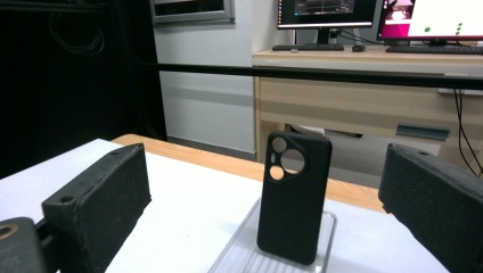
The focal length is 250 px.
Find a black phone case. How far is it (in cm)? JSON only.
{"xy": [294, 192], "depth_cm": 29.9}
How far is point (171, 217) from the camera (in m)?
0.41
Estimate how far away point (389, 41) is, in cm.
148.9
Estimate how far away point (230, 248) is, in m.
0.26
